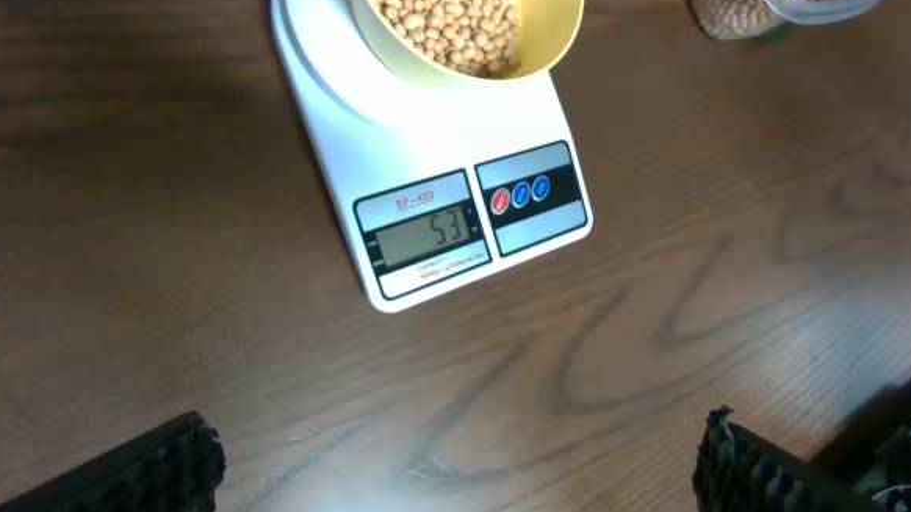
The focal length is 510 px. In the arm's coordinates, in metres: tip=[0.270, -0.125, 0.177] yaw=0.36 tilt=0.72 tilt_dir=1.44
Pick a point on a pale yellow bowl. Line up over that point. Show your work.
Pale yellow bowl: pixel (547, 46)
Spot straight below the gripper: (324, 387)
Error right in the picture ≈ 0.091 m
Error up in the picture ≈ 0.173 m
Picture right, in the arm's axes = (cos(yaw), sin(yaw)) = (cos(0.36), sin(0.36)) = (0.936, 0.352)
Picture up, in the arm's axes = (-sin(yaw), cos(yaw)) = (-0.352, 0.936)
Move = error right × picture right + error up × picture up = 0.091 × (0.936, 0.352) + 0.173 × (-0.352, 0.936) = (0.024, 0.194) m
Target = tip + move = (0.270, -0.125) + (0.024, 0.194) = (0.294, 0.069) m
Distance to move = √(0.024² + 0.194²) = 0.195 m
Lined up before moving (within 0.02 m)? 0.195 ≥ 0.02, so no
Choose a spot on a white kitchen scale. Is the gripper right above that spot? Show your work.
White kitchen scale: pixel (450, 163)
Spot straight below the gripper: (324, 387)
Error right in the picture ≈ 0.058 m
Error up in the picture ≈ 0.122 m
Picture right, in the arm's axes = (cos(yaw), sin(yaw)) = (cos(0.36), sin(0.36)) = (0.936, 0.352)
Picture up, in the arm's axes = (-sin(yaw), cos(yaw)) = (-0.352, 0.936)
Move = error right × picture right + error up × picture up = 0.058 × (0.936, 0.352) + 0.122 × (-0.352, 0.936) = (0.011, 0.135) m
Target = tip + move = (0.270, -0.125) + (0.011, 0.135) = (0.281, 0.010) m
Distance to move = √(0.011² + 0.135²) = 0.135 m
Lined up (within 0.02 m)? 0.135 ≥ 0.02, so no
